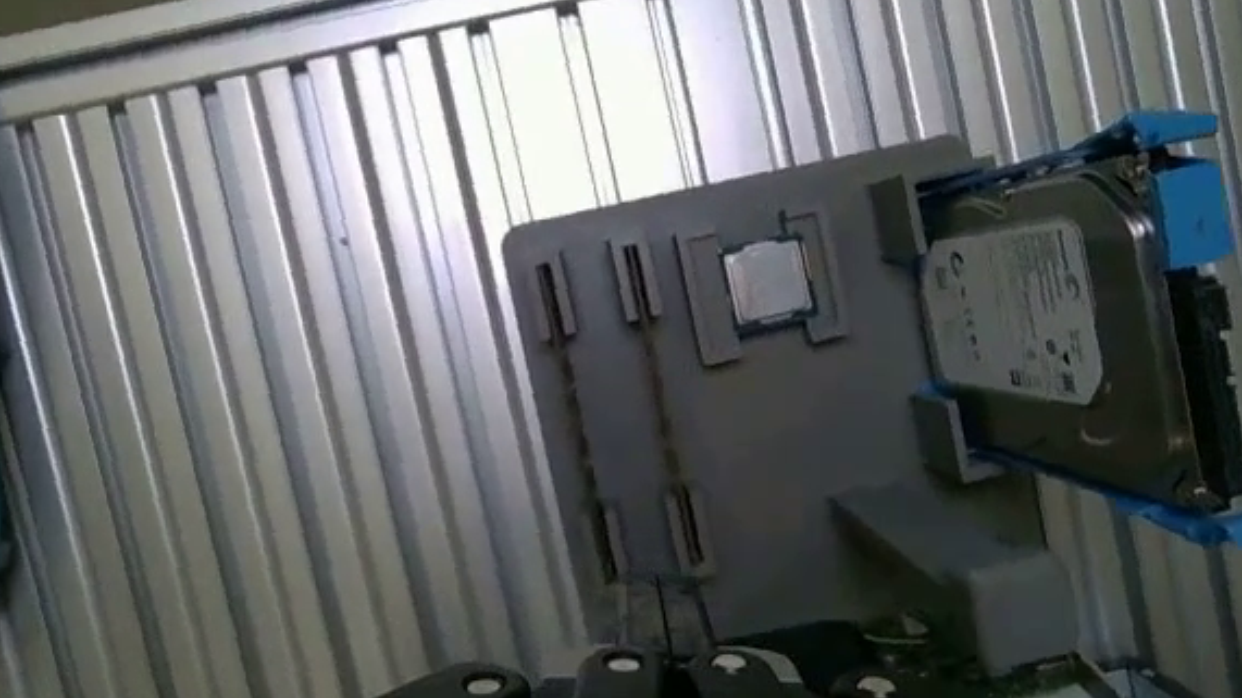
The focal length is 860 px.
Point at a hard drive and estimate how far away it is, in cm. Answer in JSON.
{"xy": [1075, 312], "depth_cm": 26.2}
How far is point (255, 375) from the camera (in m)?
0.37
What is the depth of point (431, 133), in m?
0.37
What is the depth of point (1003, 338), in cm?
30.6
